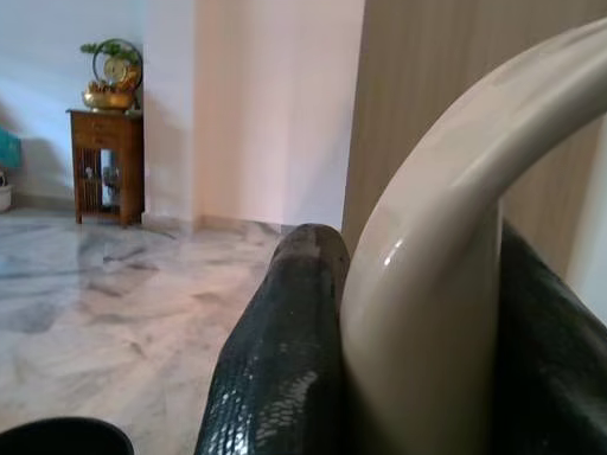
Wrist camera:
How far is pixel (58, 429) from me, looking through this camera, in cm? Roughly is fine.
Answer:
85 centimetres
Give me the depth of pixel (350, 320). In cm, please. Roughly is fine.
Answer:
6 centimetres
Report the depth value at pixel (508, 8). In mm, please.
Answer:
800 millimetres
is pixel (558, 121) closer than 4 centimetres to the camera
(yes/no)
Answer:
No
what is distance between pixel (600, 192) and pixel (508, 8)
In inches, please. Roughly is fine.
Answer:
14 inches
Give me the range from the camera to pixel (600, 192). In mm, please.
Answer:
794 millimetres
